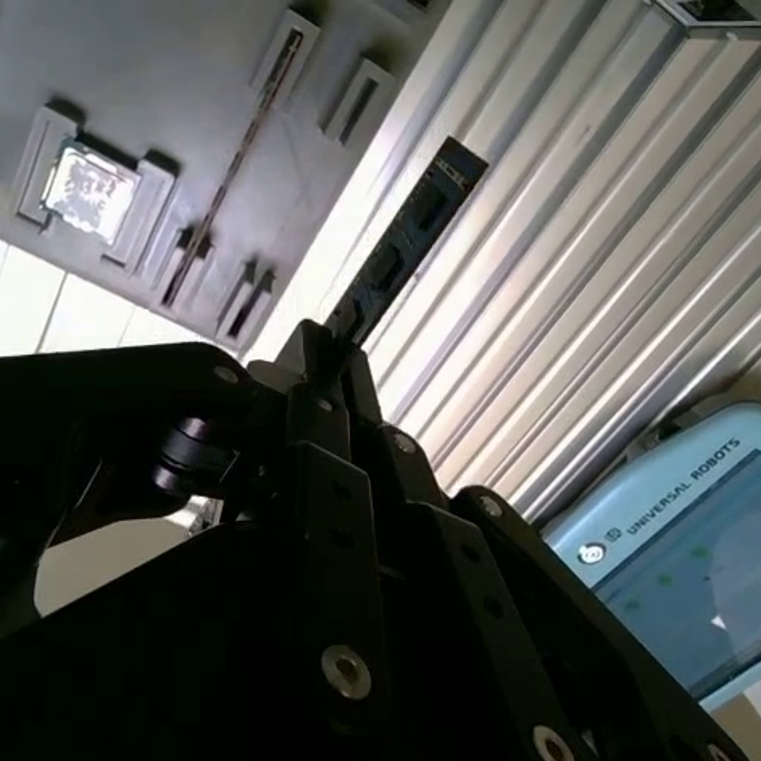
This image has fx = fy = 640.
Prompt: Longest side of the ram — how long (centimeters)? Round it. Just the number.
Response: 5

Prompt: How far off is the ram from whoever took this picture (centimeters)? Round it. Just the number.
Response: 13

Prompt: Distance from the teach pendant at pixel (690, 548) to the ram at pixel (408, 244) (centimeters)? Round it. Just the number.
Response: 36

